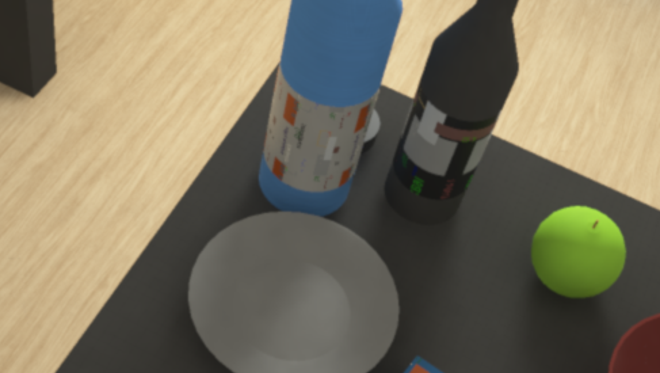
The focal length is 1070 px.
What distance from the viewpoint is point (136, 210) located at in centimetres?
207.3

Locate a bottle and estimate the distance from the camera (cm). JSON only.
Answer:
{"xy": [460, 95], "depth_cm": 88.3}

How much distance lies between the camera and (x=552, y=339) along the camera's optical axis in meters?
0.96

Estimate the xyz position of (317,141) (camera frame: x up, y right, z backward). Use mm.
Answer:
(38, -10, -916)

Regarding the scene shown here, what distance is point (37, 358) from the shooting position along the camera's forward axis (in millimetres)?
1845

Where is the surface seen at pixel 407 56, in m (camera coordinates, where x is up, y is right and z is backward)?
(0.298, 0.177, -2.466)

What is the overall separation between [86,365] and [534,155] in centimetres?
50.3

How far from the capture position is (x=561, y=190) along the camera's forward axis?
107.7 cm

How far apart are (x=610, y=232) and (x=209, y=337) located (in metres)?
0.37

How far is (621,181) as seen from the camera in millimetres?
2340

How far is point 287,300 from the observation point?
36.91 inches

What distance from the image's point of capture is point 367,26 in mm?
821

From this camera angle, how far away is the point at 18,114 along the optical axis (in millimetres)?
2170
